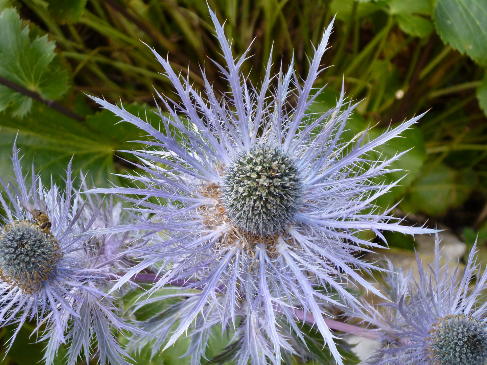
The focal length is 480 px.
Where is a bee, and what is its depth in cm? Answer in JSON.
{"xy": [39, 214], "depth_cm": 14.6}
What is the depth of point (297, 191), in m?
0.145
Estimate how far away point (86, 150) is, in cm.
20.7
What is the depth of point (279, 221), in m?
0.144
